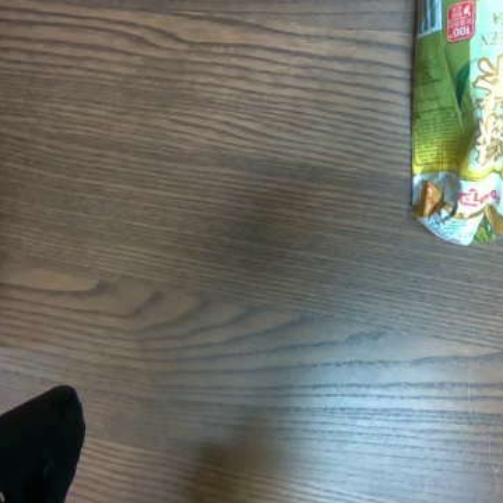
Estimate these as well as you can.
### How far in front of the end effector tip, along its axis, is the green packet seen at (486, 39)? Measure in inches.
About 5.3 in

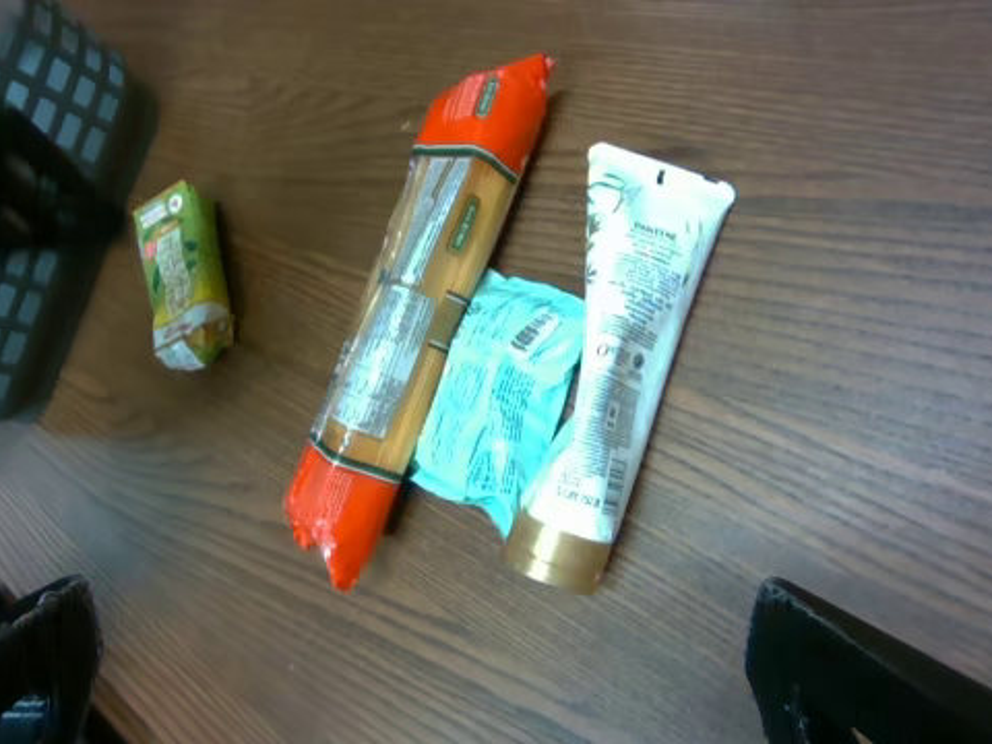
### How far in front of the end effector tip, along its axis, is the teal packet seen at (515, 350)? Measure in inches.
About 9.8 in

